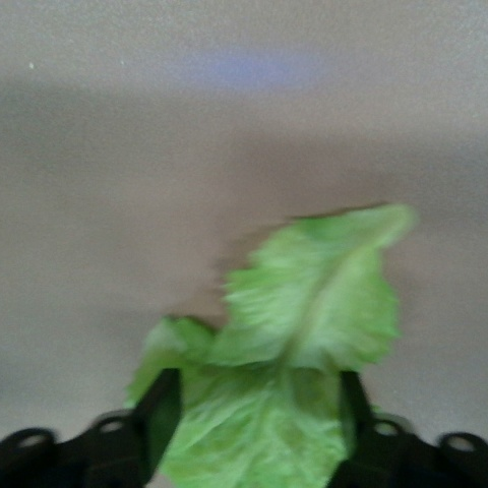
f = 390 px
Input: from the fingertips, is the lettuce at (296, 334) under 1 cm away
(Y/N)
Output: N
